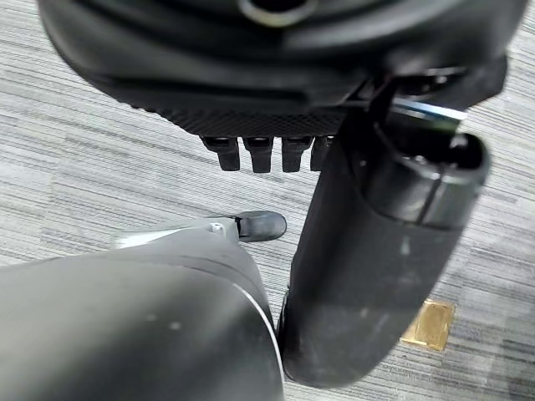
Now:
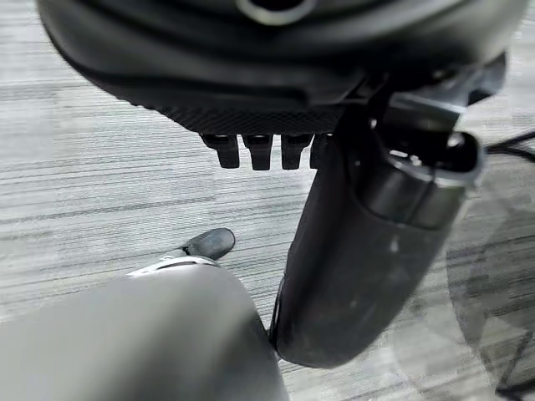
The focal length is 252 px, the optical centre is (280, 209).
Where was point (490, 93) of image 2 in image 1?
on the gripper
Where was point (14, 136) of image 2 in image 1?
hidden
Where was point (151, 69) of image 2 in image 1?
on the gripper
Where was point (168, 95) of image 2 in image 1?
on the gripper
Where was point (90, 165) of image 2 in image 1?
hidden
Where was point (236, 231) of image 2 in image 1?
[289, 222]
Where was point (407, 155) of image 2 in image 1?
on the gripper
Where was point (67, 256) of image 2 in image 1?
[133, 181]
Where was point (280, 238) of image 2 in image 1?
hidden
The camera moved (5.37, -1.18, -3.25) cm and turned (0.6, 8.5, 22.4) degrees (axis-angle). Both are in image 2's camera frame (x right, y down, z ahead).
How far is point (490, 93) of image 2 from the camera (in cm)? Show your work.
Same point in image 1: it moves with the camera, so can't triangulate
Depth ≈ 4.8 cm
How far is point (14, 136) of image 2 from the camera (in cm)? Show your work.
Same point in image 1: hidden, so can't triangulate
Depth ≈ 52.4 cm
